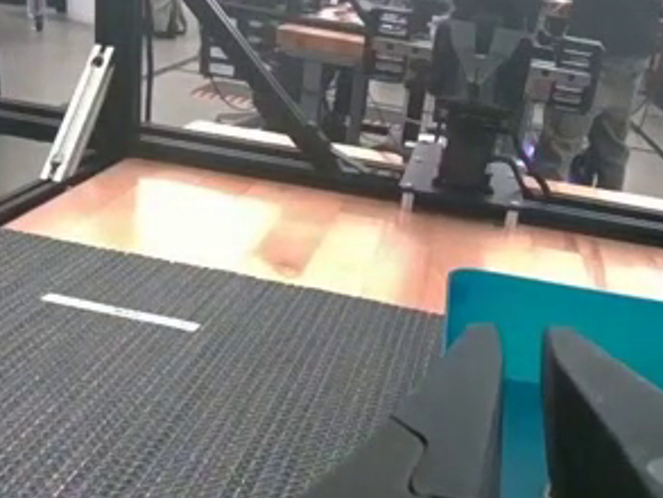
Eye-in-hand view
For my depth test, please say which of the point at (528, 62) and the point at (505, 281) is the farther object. Farther: the point at (528, 62)
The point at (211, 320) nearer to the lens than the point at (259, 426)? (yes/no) no
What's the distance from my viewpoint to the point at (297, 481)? It's 14.0 inches away.
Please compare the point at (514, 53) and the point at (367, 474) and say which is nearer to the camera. the point at (367, 474)
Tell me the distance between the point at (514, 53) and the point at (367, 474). Roughly 20.6 inches in a straight line.
